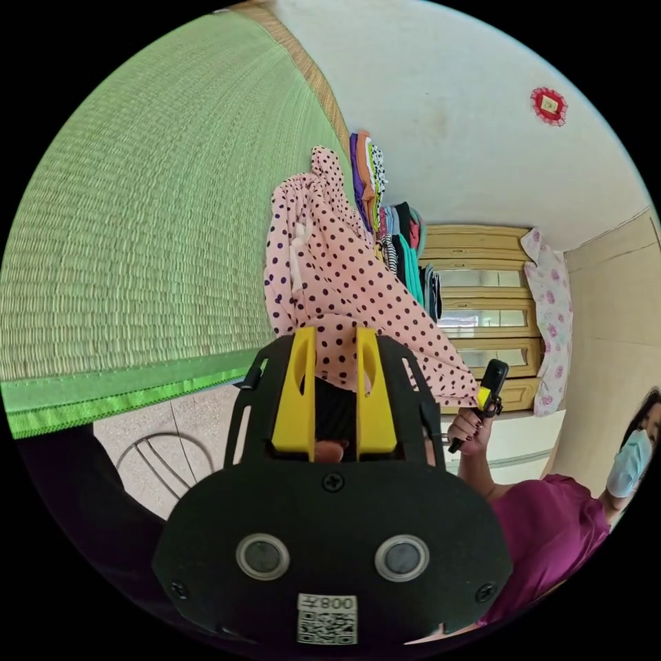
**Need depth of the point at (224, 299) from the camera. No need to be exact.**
about 7 inches

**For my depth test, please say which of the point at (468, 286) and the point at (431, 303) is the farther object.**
the point at (468, 286)

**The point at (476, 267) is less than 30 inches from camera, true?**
no

